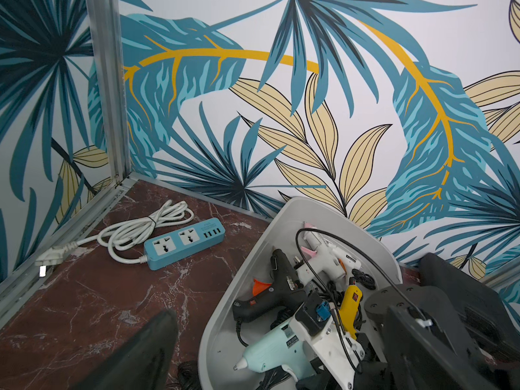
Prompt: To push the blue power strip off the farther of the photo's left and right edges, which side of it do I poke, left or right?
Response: left

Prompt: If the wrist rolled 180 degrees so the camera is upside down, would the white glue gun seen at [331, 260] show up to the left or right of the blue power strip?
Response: left

